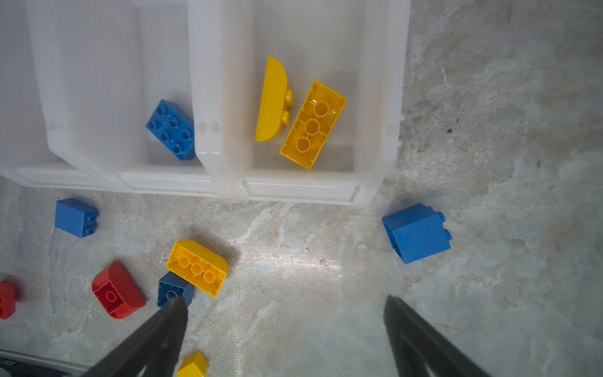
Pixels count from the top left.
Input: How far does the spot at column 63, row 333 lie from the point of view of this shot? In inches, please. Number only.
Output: 11.7
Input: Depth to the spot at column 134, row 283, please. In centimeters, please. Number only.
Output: 26.8
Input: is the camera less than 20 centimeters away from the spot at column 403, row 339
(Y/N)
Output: Y
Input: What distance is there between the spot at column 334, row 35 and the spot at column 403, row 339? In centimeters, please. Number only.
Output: 21.3
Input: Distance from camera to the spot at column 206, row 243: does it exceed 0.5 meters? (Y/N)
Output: N
